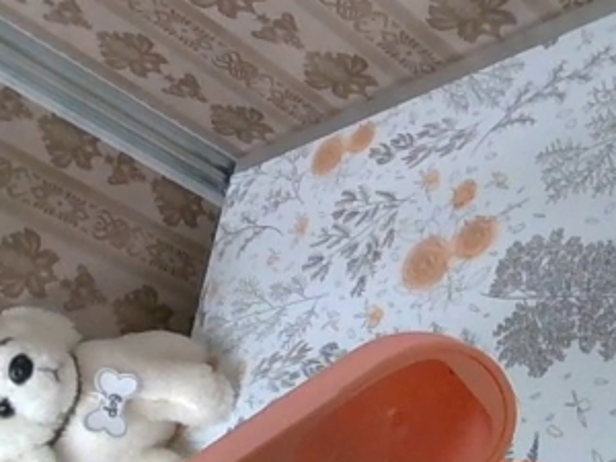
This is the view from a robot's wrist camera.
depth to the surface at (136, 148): 83 centimeters
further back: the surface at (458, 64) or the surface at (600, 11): the surface at (458, 64)
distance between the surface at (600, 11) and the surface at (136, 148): 47 centimeters
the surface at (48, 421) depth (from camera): 59 centimeters
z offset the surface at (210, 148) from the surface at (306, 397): 77 centimeters
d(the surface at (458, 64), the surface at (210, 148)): 32 centimeters
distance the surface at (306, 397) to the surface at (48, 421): 55 centimeters
